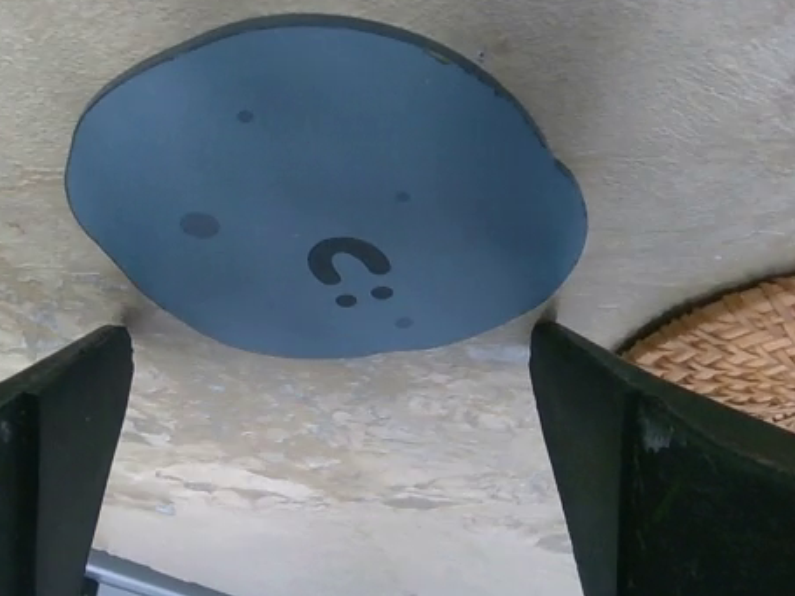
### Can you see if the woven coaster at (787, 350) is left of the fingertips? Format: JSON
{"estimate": false}

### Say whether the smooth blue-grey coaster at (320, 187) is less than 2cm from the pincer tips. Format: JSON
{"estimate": false}

